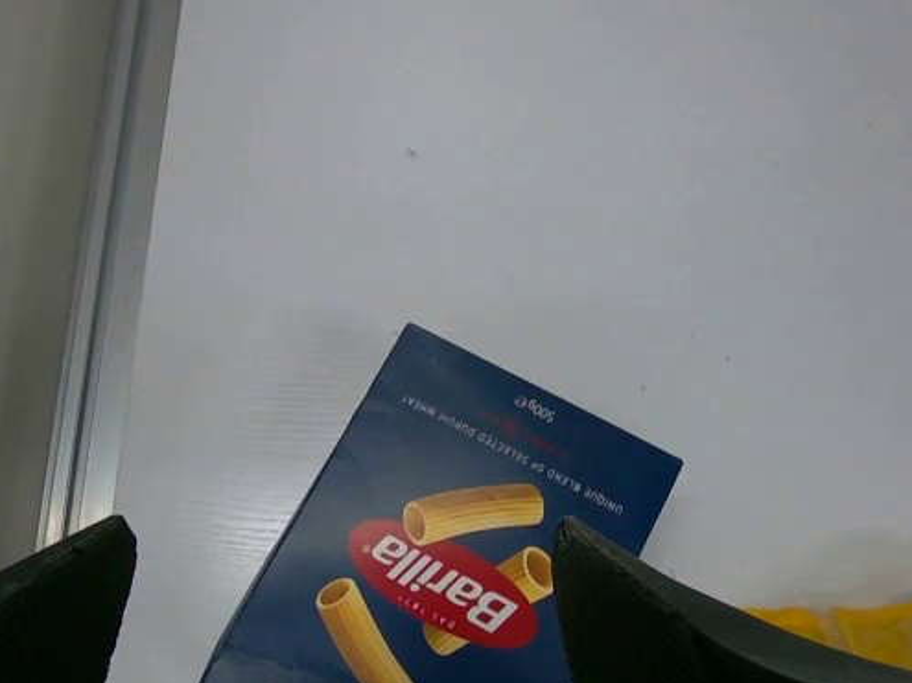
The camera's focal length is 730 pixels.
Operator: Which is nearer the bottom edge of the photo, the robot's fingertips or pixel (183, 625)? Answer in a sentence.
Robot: Pixel (183, 625) is closer to the bottom edge than the robot's fingertips.
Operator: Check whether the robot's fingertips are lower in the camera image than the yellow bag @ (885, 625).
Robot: No.
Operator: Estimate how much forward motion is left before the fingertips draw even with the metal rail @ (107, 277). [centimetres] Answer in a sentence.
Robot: In the gripper's forward direction, the gap from the tips to the metal rail @ (107, 277) measures 26.8 cm.
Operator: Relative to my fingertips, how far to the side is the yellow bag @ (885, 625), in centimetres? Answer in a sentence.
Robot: Centering the tool tip on the yellow bag @ (885, 625) calls for a sideways translation of 24.4 cm to the right.
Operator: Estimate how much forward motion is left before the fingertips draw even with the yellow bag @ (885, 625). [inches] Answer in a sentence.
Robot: Ignoring sideways offset, the yellow bag @ (885, 625) is ahead of the fingertips along the gripper's pointing direction by 2.6 in.
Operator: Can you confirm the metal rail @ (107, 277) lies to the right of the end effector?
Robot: No
